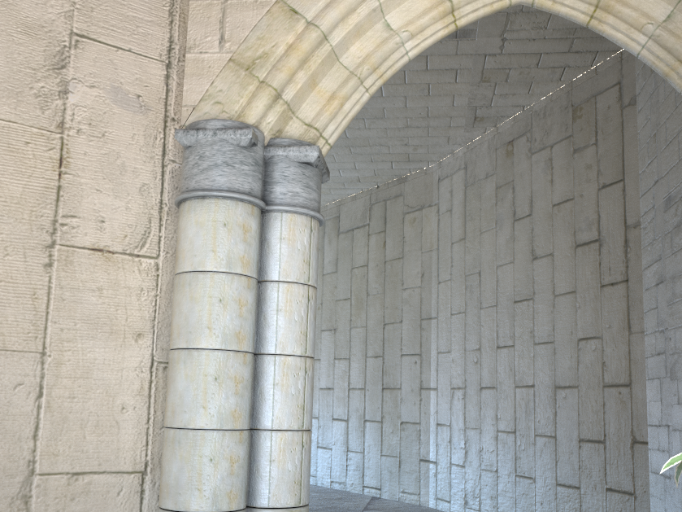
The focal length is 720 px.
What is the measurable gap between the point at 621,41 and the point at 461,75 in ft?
9.81

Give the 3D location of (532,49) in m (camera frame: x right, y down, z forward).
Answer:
(1.30, -1.40, 4.97)

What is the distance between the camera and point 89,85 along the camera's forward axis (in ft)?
7.60

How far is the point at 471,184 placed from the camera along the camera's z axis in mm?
6605

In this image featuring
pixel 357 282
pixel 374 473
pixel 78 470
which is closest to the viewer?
pixel 78 470

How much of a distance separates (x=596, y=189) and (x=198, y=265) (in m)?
3.64

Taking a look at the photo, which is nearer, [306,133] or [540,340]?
[306,133]

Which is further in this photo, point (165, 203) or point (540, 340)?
point (540, 340)

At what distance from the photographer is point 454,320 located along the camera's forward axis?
260 inches

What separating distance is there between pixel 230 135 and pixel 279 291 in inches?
19.8

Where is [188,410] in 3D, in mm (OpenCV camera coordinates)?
(-442, 449, 2073)

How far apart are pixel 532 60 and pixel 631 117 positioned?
81 centimetres

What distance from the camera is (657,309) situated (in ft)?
13.8

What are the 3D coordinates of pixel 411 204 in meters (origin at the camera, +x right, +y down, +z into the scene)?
(0.74, -0.53, 7.53)

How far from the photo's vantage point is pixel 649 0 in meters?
2.39

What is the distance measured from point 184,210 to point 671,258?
290cm

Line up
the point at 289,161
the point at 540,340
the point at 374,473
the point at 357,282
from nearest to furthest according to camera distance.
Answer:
the point at 289,161, the point at 540,340, the point at 374,473, the point at 357,282

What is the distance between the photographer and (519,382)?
5.58 meters

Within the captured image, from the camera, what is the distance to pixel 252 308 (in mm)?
2217

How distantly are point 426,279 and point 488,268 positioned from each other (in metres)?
1.08

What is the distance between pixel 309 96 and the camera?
96.6 inches

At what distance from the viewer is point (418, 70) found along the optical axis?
5.33 meters

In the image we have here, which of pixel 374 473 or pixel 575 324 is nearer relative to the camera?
pixel 575 324
